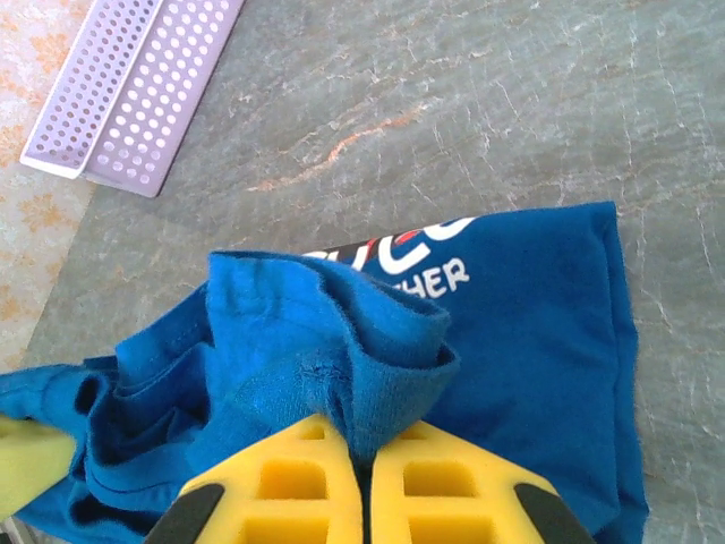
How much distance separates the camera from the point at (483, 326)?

The point at (483, 326) sits about 0.205 m away.

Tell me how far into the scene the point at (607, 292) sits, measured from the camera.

The point at (607, 292) sits about 0.193 m away.

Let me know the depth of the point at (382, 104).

Roughly 0.336 m from the viewpoint.

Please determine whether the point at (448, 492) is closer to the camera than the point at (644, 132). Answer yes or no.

Yes.

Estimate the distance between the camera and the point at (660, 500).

Its depth is about 0.175 m.

